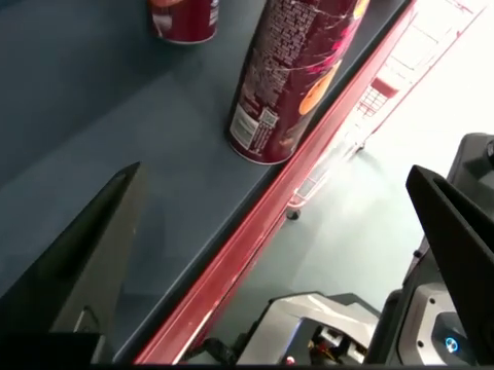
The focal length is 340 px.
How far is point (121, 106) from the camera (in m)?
0.28
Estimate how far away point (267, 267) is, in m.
1.21
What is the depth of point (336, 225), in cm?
139.6
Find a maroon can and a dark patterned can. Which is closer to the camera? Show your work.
Maroon can: pixel (308, 27), depth ≈ 19.3 cm
Dark patterned can: pixel (184, 19), depth ≈ 28.2 cm
Depths: 19.3 < 28.2
Answer: maroon can
